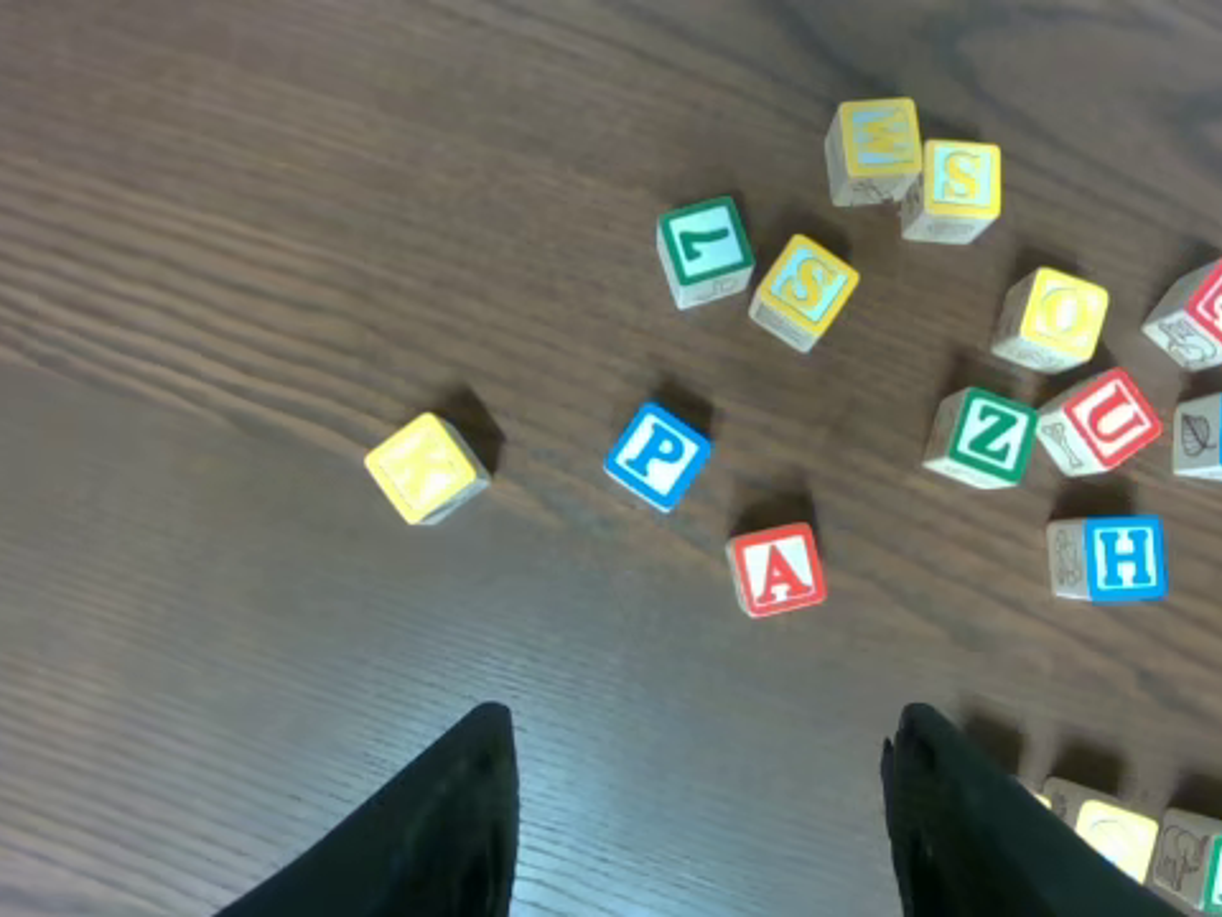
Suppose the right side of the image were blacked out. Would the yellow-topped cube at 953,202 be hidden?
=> yes
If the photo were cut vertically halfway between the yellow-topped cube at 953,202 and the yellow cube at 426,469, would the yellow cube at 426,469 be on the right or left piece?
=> left
